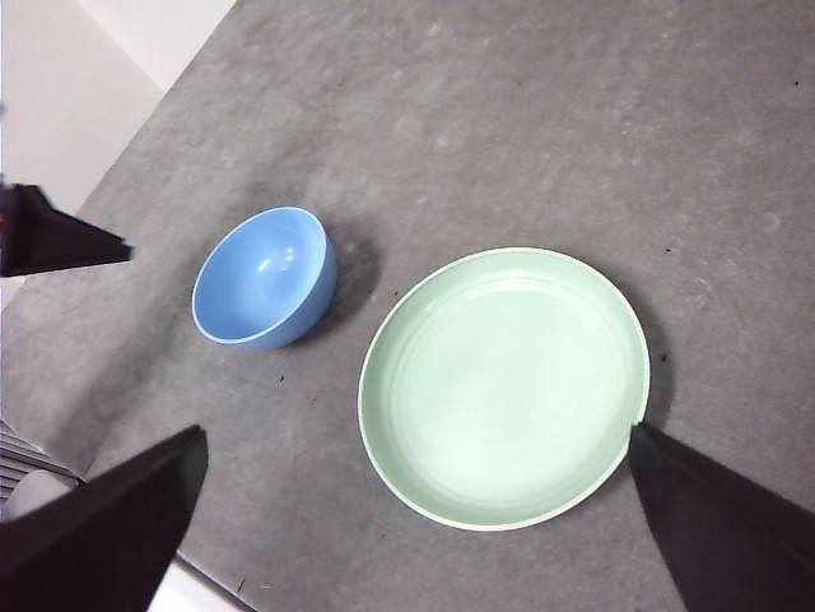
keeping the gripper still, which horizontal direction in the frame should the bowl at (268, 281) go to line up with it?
Right
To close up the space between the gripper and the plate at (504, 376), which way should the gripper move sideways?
Right
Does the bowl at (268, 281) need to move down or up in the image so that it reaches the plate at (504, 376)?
Down
